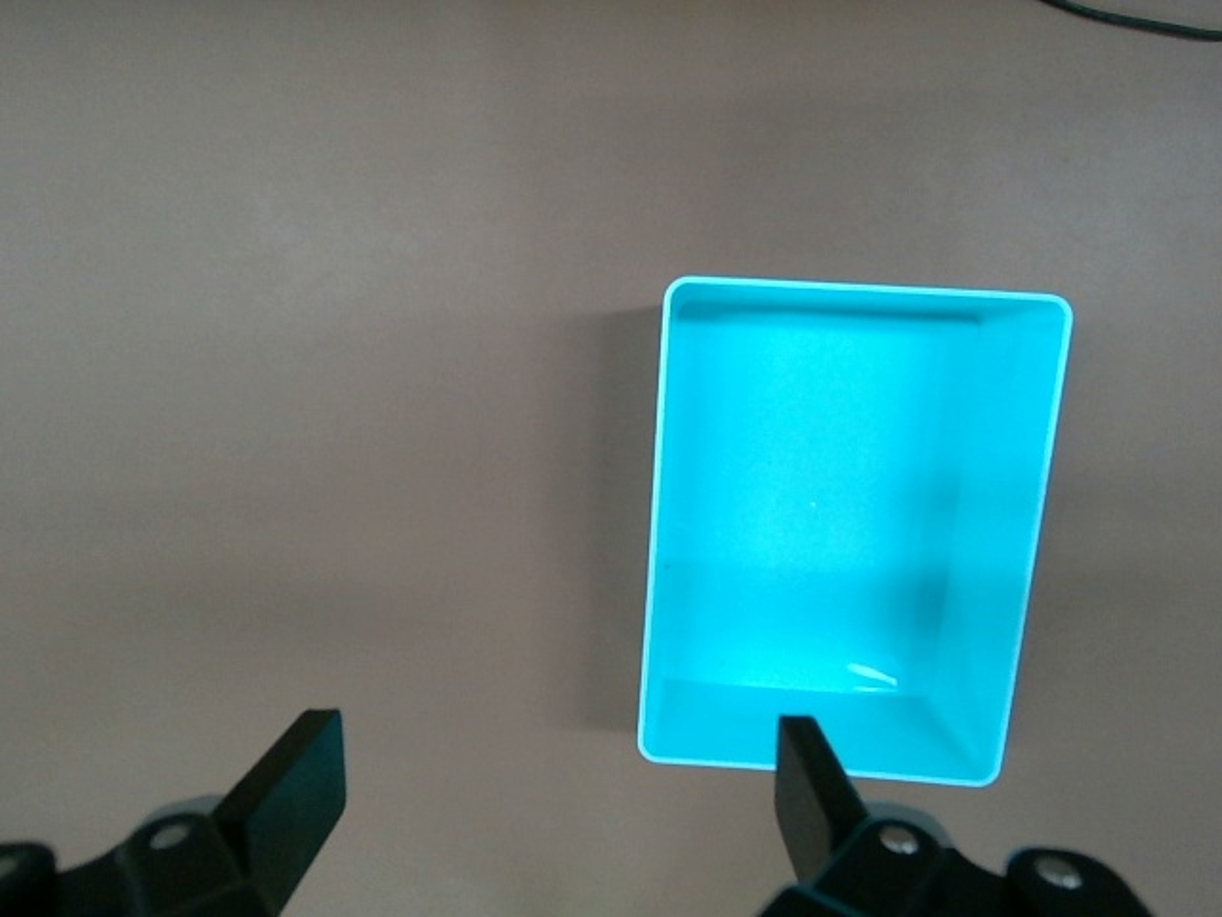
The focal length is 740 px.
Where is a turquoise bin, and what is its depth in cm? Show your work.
Position in the image: (854, 453)
Edge pixels: (654, 518), (1036, 540)
Size in pixels = sqrt((1036 - 654)^2 + (540 - 518)^2) = 383 px
Physical size: about 25.7 cm
Depth = focal length * physical size / size in pixels = 740 * 25.7 / 383 = 49.7 cm
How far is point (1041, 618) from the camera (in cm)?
56.2
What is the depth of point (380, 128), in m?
0.53
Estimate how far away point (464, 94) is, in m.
0.52
